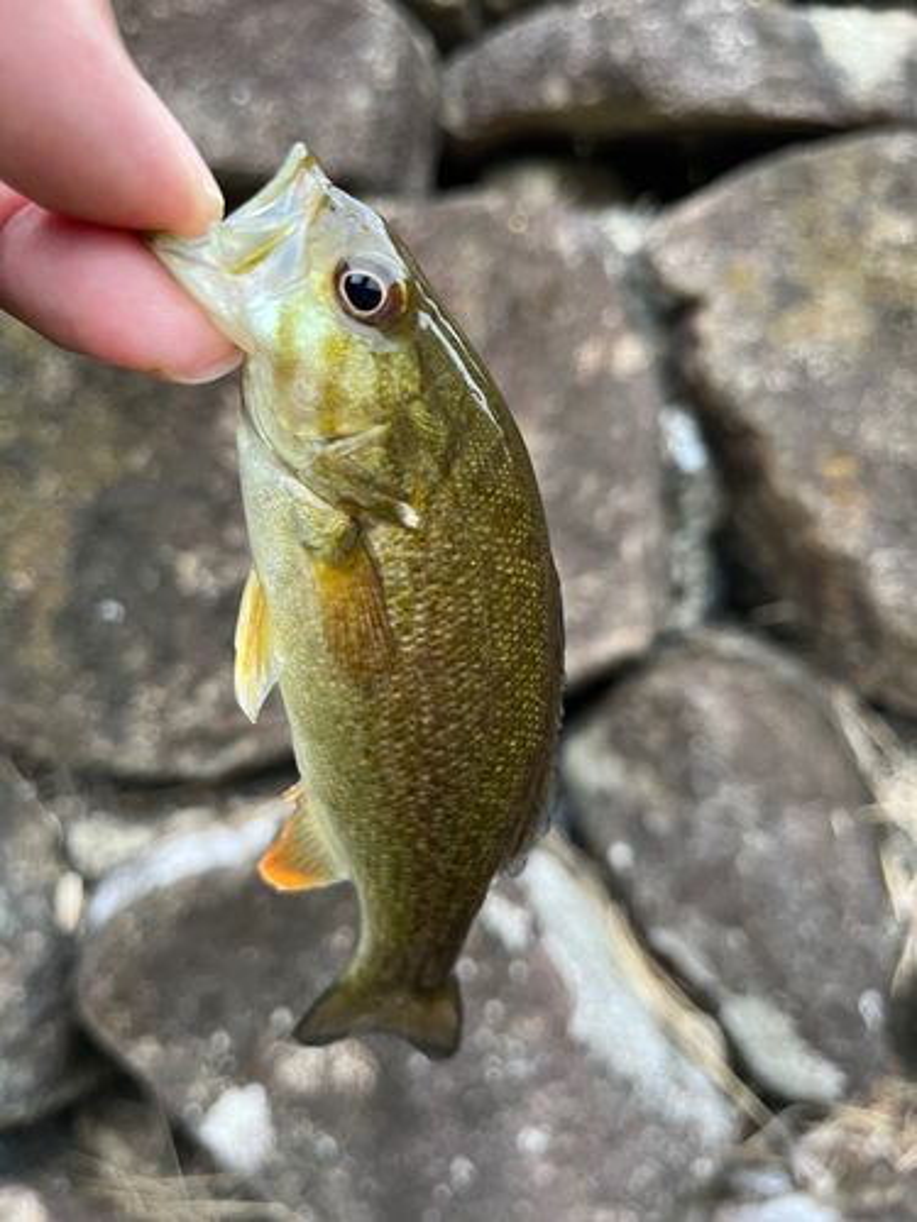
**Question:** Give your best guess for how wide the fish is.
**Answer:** About 4.1 cm.

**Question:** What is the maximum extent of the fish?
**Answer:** About 11.7 cm.

